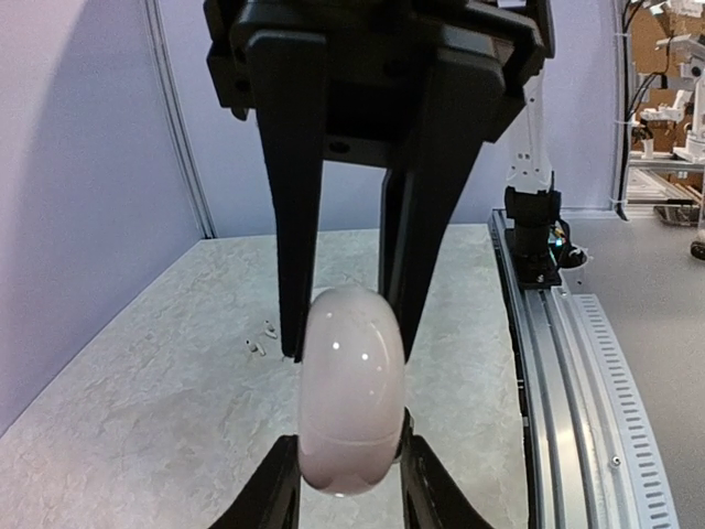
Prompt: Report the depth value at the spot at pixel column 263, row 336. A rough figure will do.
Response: Looking through the camera, the spot at pixel column 263, row 336 is about 21 inches away.

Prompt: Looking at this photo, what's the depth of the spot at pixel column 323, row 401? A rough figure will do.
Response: The z-distance from the camera to the spot at pixel column 323, row 401 is 3 inches.

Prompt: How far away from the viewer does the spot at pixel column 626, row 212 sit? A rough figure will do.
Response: In camera coordinates, the spot at pixel column 626, row 212 has a depth of 26 inches.

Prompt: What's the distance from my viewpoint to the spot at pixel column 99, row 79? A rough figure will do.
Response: Looking through the camera, the spot at pixel column 99, row 79 is about 24 inches away.

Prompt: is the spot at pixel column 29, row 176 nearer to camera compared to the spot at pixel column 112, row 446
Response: No

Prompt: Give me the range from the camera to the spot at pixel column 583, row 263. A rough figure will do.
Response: From where the picture was taken, the spot at pixel column 583, row 263 is about 21 inches away.

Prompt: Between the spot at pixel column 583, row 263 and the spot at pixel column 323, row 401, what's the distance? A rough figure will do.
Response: A straight line from the spot at pixel column 583, row 263 to the spot at pixel column 323, row 401 would be 24 inches long.

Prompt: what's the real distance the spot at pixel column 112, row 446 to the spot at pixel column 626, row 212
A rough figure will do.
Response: The direct distance between the spot at pixel column 112, row 446 and the spot at pixel column 626, row 212 works out to 40 inches.

